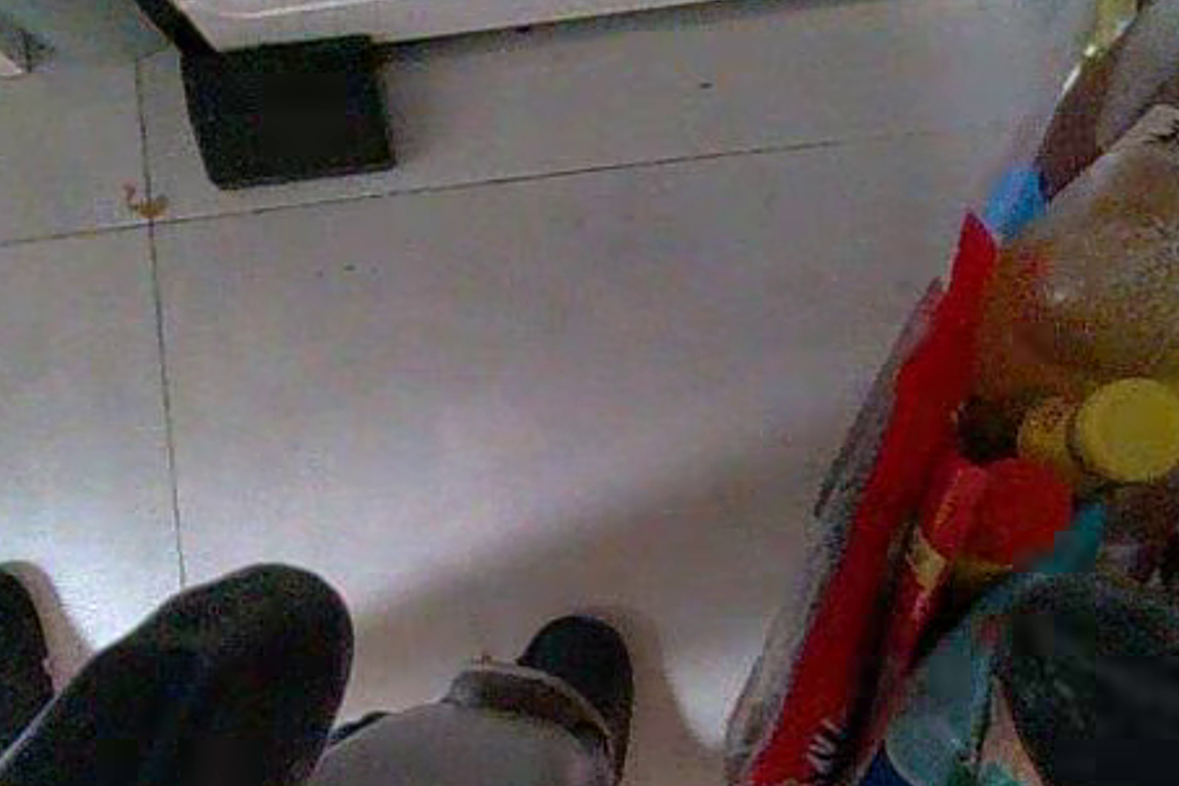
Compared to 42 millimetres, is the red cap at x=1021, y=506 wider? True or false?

false

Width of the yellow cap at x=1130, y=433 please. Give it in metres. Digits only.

0.023

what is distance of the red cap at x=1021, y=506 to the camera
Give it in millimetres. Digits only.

247

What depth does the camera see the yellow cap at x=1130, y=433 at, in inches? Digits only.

9.1

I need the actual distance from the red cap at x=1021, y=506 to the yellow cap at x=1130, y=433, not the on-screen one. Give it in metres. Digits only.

0.029

